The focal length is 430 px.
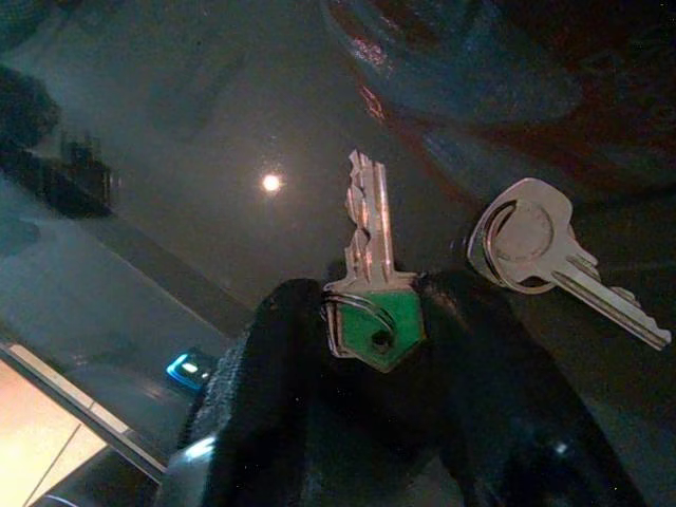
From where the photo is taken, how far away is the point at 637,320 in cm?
10.0

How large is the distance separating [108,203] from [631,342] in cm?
14.9

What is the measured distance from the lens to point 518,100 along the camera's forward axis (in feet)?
0.391

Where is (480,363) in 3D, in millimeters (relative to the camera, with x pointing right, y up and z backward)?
(25, -20, -74)

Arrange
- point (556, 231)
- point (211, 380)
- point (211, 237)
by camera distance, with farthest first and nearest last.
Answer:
point (211, 237) > point (556, 231) > point (211, 380)

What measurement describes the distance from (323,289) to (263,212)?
2.9cm

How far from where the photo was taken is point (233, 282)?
0.116 m

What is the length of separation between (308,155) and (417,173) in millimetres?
31

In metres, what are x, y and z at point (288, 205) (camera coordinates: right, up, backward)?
(-0.014, 0.012, -0.119)

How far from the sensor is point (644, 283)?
0.345ft

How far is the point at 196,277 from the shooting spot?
0.117 metres

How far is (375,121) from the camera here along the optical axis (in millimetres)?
121

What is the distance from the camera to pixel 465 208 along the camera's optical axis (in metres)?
0.113

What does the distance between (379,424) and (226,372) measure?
5.7 centimetres

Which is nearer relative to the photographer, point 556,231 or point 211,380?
point 211,380

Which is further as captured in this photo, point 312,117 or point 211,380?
point 312,117

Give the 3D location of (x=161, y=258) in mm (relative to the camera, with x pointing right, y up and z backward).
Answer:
(-49, -3, -117)

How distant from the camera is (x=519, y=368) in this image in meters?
0.069

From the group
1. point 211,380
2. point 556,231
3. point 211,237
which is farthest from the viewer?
point 211,237

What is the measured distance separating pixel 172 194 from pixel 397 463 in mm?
101

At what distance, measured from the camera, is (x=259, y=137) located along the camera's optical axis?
123 mm
